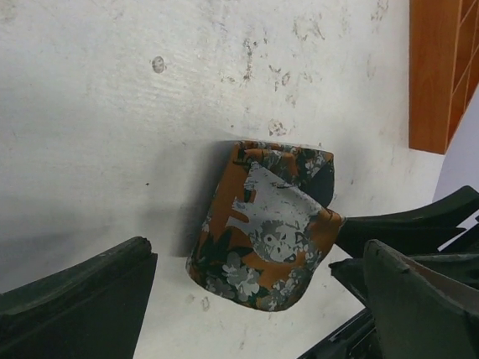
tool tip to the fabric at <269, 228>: 3.0 centimeters
